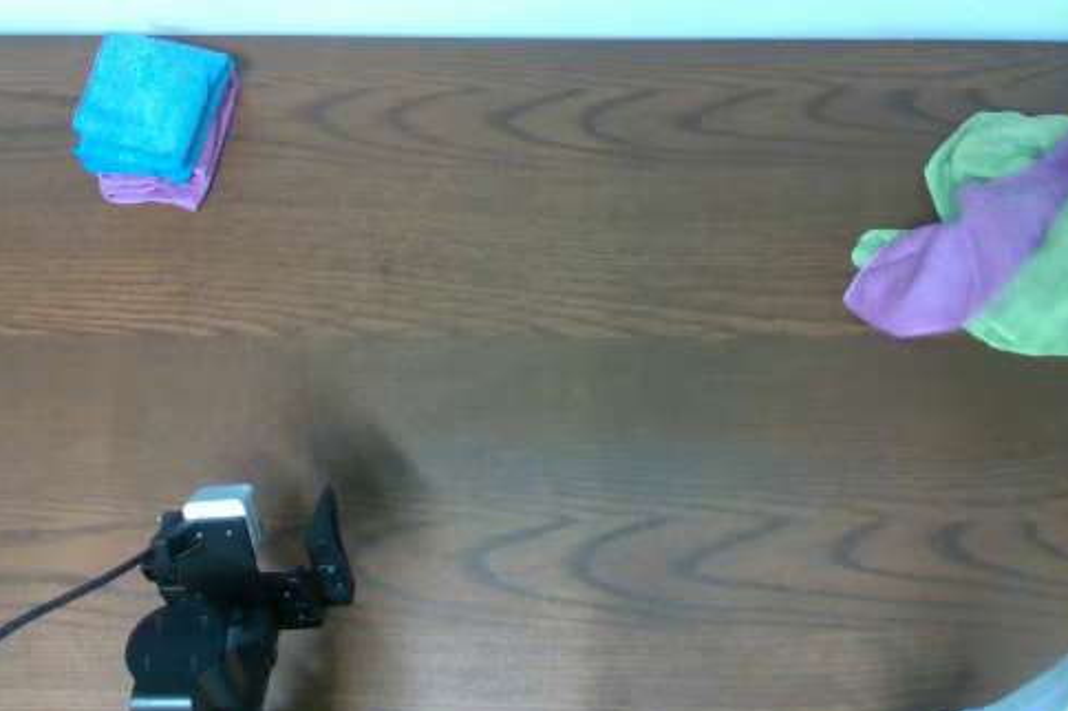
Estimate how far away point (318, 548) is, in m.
0.709
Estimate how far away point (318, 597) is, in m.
0.739
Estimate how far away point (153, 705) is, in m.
0.564
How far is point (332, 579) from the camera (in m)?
0.726
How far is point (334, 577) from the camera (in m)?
0.724
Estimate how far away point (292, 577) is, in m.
0.692
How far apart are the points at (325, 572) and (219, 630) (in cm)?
13.0
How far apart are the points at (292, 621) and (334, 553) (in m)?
0.065
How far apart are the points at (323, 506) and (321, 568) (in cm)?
5.2
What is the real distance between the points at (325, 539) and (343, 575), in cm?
3.4
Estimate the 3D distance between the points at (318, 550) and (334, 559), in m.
0.014
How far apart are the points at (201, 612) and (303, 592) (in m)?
0.106
